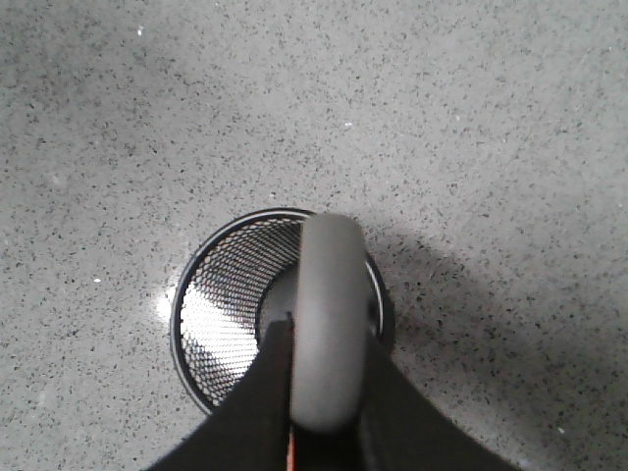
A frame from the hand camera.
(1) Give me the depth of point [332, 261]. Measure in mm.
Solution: Roughly 75 mm from the viewpoint.
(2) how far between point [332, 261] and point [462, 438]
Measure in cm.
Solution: They're about 3.1 cm apart.
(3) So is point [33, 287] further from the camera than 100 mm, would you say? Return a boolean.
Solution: True
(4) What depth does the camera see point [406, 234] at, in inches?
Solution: The depth is 11.2 in.
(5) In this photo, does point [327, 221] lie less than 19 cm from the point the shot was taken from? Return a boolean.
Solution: True
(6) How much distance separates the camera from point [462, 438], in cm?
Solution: The camera is 6.7 cm from point [462, 438].
